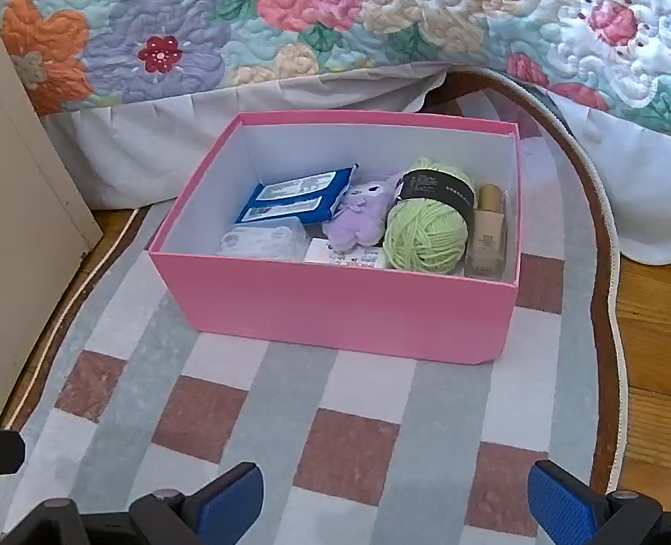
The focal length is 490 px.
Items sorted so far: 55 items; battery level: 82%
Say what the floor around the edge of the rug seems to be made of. Wood
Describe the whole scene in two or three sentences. An open pink box holding several small items sits on a checked rug with a brown border. Behind it hangs a colorful floral quilt over a white cloth, and wooden flooring shows at the sides. Parts of a gripper with blue pads are visible along the bottom edge.
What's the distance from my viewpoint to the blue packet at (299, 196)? 50.9cm
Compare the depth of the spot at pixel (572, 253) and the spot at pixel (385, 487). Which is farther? the spot at pixel (572, 253)
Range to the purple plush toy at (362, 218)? 45.5cm
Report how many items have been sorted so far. 55 items have been sorted so far.
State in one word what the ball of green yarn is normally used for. Knitting
